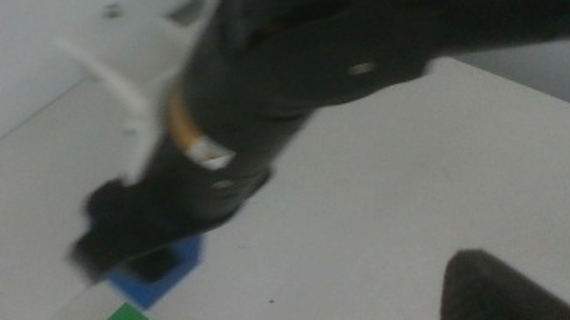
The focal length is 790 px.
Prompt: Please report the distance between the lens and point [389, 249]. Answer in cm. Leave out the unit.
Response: 70.1

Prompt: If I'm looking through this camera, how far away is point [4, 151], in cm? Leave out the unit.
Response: 81.3

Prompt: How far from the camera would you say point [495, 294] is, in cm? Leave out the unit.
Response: 10.5

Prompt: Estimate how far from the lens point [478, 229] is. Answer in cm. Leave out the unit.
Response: 71.3

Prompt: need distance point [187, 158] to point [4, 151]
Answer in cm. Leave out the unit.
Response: 53.6

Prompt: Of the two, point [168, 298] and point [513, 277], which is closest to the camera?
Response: point [513, 277]

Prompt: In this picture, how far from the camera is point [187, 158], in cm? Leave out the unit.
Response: 34.1

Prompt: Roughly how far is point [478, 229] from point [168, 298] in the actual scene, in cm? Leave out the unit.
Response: 27.3

